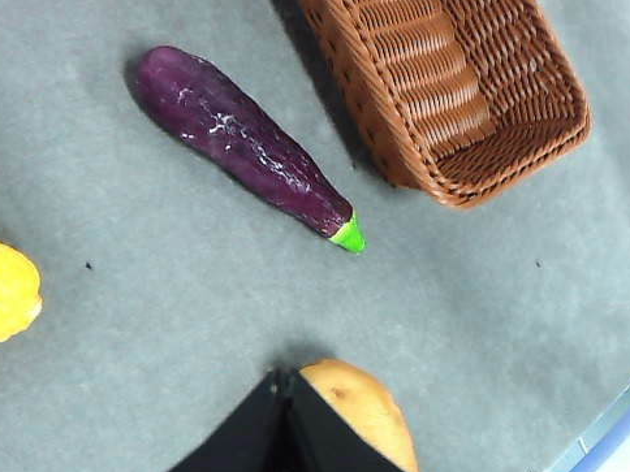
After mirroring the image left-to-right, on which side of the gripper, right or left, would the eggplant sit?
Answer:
right
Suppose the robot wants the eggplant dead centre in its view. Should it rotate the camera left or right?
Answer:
left
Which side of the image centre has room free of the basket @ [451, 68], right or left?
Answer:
left
